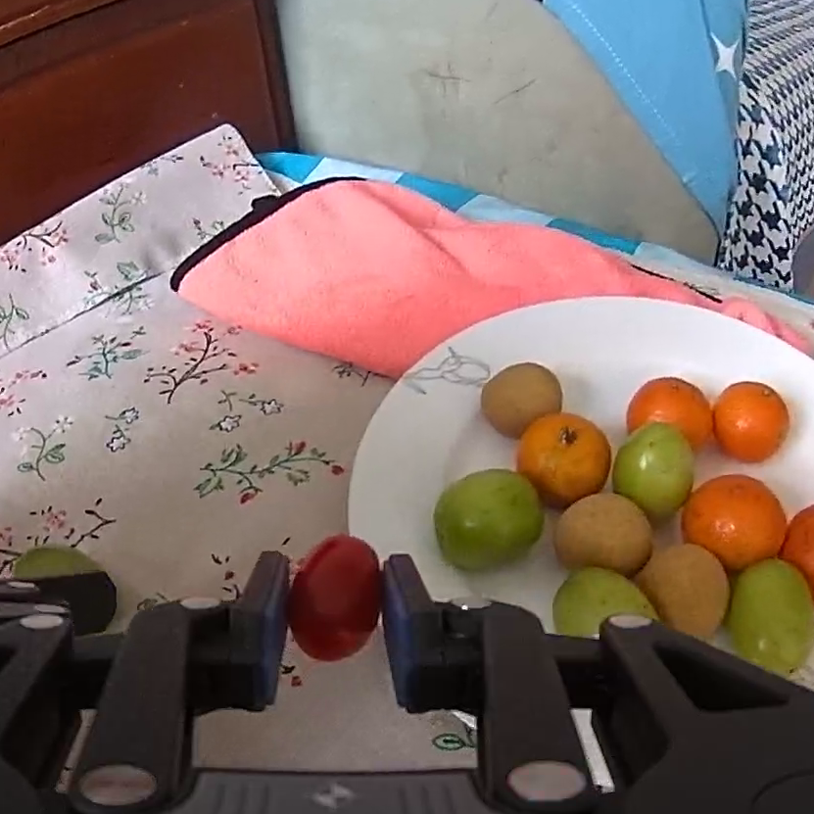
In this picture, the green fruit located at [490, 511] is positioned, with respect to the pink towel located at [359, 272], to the right.
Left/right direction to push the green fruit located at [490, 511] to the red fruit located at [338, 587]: left.
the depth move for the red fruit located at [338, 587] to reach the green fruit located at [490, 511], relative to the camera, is farther
